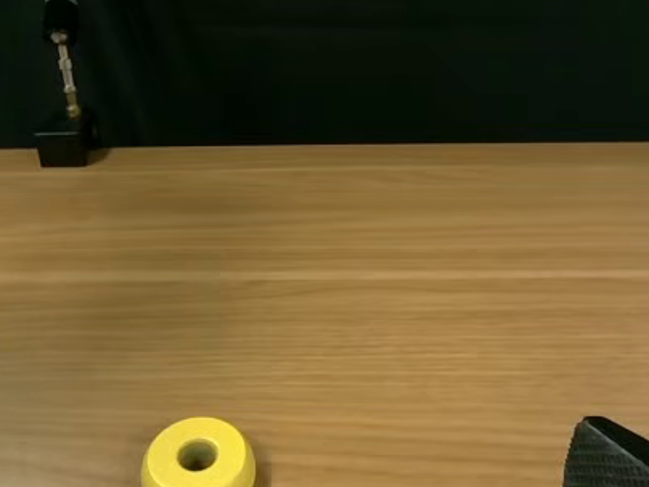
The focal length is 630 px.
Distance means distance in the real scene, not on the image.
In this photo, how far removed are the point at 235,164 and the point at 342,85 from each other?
19.7 cm

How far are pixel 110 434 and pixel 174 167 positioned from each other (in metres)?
0.319

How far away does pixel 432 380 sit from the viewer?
0.342m

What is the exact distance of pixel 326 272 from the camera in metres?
0.428

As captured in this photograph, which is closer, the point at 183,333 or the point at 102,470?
the point at 102,470

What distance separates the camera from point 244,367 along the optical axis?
13.60 inches

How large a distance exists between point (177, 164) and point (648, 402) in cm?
41.9

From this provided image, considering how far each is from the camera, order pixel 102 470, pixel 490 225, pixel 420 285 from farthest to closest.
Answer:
pixel 490 225 > pixel 420 285 > pixel 102 470

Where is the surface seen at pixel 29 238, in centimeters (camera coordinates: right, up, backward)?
(-22.6, 0.4, -45.9)

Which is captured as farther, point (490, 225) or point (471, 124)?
point (471, 124)

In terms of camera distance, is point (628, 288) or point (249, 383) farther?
point (628, 288)

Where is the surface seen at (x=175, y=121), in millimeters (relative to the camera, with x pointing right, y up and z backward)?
(-178, 147, -731)

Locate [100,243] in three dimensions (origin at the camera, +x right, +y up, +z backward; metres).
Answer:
(-0.168, 0.000, -0.454)

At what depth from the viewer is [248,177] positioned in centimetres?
55.5

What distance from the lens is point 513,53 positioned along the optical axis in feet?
2.279

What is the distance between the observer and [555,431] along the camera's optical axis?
314 millimetres

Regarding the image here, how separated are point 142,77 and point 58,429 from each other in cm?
50.2

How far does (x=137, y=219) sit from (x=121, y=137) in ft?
0.969

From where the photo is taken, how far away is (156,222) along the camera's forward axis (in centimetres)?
48.2

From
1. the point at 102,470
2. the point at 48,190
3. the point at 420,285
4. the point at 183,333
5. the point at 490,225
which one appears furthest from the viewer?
the point at 48,190

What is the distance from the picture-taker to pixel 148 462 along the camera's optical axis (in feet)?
0.857

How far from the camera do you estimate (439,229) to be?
1.582 ft

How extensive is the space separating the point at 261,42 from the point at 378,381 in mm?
468
